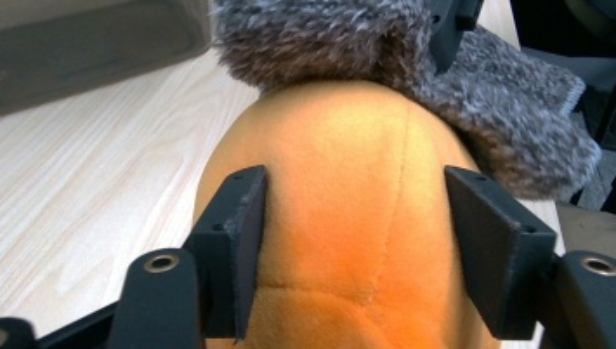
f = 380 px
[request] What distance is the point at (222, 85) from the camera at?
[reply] 29.0 cm
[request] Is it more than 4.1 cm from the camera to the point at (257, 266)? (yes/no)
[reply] yes
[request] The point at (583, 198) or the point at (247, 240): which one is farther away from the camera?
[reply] the point at (583, 198)
